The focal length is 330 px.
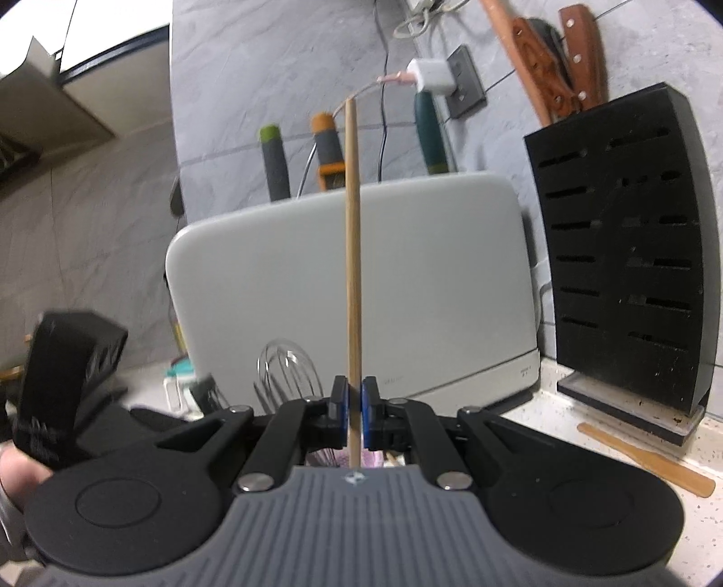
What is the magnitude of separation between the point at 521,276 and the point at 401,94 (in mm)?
322

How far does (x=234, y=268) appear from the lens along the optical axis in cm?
28.1

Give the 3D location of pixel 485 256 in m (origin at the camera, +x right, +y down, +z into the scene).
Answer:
(0.135, -0.050, 0.335)

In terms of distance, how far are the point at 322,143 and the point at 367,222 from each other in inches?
4.59

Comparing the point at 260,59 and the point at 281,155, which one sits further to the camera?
the point at 260,59

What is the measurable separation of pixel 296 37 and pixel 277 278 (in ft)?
1.32

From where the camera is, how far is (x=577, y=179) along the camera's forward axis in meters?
0.21

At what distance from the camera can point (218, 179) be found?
404 mm

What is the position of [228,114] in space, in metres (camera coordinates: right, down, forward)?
(-0.176, -0.264, 0.395)

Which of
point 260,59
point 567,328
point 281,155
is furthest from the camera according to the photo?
point 260,59

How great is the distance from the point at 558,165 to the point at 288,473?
11.41 inches

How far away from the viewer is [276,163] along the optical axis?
33.4cm

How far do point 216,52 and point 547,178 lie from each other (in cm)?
48.2

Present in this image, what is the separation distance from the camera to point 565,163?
0.22 metres

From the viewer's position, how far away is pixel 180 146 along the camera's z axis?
1.270ft

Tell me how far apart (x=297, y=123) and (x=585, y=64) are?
0.37 meters

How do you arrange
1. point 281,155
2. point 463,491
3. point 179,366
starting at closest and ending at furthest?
1. point 463,491
2. point 281,155
3. point 179,366

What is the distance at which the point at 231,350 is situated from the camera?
0.947 ft

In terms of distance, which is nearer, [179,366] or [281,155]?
[281,155]

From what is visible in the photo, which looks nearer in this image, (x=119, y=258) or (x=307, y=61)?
(x=307, y=61)

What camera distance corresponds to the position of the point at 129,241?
82.1 cm

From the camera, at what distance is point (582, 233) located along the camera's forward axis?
228mm

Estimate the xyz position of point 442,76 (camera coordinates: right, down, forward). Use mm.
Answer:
(118, -309, 375)
